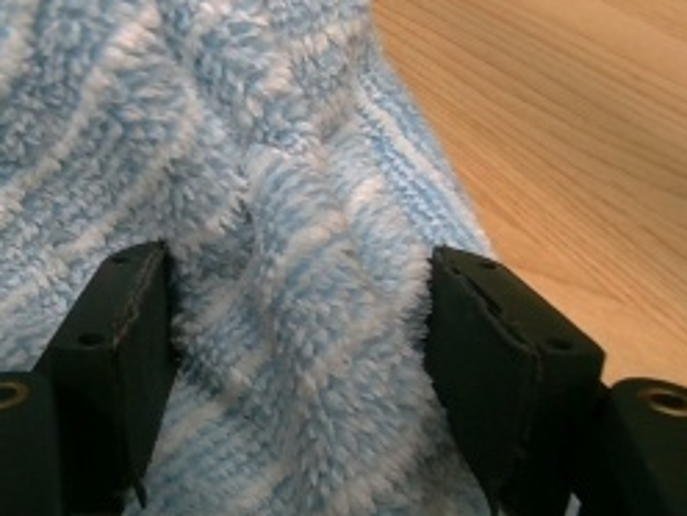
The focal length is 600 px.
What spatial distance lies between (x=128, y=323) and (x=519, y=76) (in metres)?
0.137

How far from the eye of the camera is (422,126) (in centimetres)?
13.2

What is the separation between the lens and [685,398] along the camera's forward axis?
72 millimetres

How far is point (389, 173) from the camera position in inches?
4.64

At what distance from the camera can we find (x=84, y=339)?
0.222 feet

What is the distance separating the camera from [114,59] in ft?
0.316

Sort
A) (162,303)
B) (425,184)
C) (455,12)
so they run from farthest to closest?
(455,12) > (425,184) > (162,303)

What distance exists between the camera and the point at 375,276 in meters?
0.101

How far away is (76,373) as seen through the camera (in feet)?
0.213

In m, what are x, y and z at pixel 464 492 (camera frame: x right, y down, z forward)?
(0.017, 0.033, 0.087)

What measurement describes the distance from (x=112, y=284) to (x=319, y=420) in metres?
0.035

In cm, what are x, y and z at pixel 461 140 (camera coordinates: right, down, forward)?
(2.8, -2.9, 15.6)

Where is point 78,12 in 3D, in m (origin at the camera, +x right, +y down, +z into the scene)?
(-0.043, -0.041, 0.094)

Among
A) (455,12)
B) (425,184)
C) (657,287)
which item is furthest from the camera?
(455,12)

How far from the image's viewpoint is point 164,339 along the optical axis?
0.090 meters

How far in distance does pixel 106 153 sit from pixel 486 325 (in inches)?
2.60

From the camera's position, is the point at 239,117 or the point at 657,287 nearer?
the point at 239,117

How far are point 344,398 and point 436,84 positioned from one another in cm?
10.6

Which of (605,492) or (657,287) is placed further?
(657,287)

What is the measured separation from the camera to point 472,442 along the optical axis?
0.084 metres

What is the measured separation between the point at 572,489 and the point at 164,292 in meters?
0.062

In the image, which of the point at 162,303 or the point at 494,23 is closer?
the point at 162,303
